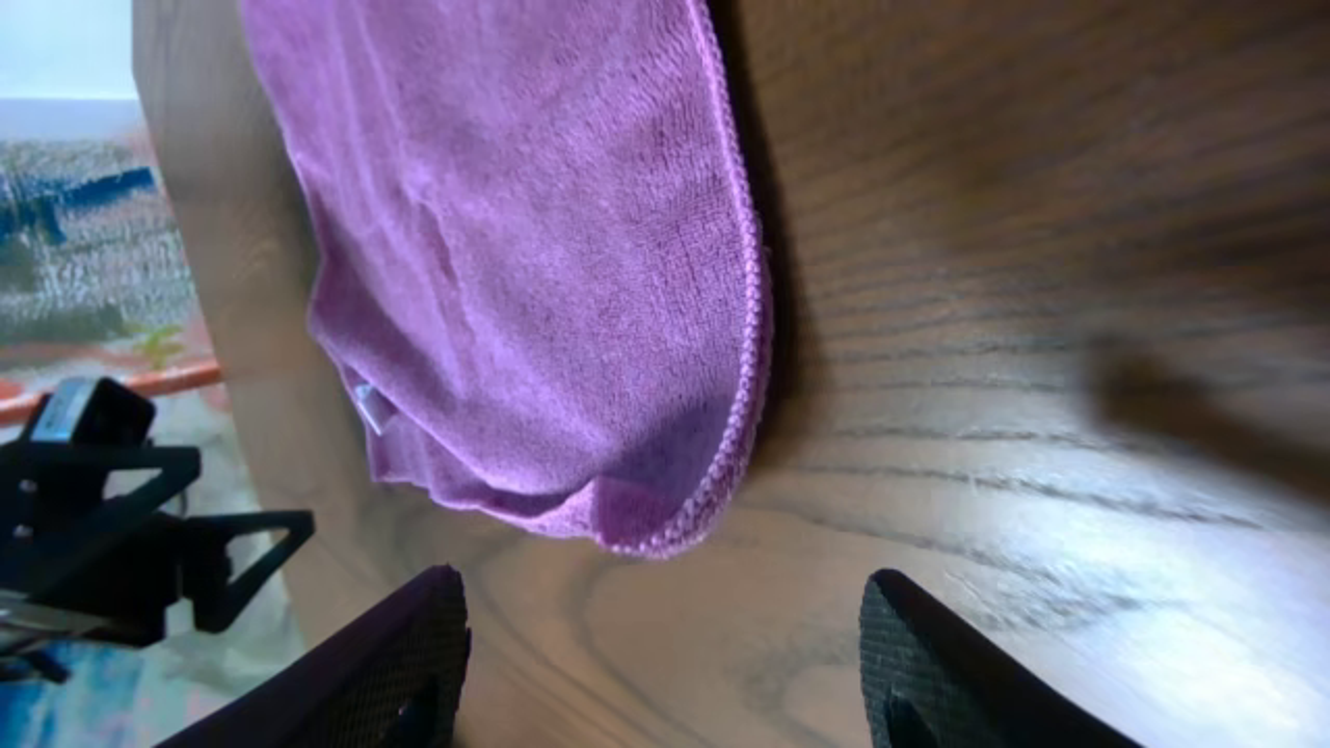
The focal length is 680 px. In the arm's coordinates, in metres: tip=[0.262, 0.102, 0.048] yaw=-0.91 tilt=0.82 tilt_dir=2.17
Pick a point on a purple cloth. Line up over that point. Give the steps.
Purple cloth: at (543, 302)
Going straight down, the gripper lands at: (894, 464)
Gap right in the picture ~ -0.123 m
Gap up in the picture ~ 0.007 m
Picture right, in the arm's axes = (cos(yaw), sin(yaw)) = (cos(-0.91), sin(-0.91)) = (0.614, -0.790)
Picture up, in the arm's axes = (-sin(yaw), cos(yaw)) = (0.790, 0.614)
Move = gap right * picture right + gap up * picture up = -0.123 * (0.614, -0.790) + 0.007 * (0.790, 0.614) = (-0.070, 0.101) m
Goal = tip + move = (0.262, 0.102) + (-0.070, 0.101) = (0.192, 0.203) m
Distance to move = sqrt((-0.070)**2 + 0.101**2) = 0.123 m
Lined up before the move (within 0.02 m)? 0.123 >= 0.02, so no
